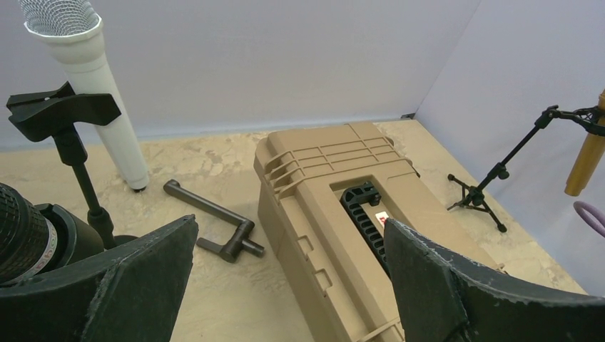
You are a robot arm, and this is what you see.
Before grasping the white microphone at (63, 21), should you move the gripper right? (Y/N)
N

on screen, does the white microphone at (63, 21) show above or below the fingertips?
above

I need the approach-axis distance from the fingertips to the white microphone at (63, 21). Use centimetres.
15.1 centimeters

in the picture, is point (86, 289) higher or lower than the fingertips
lower

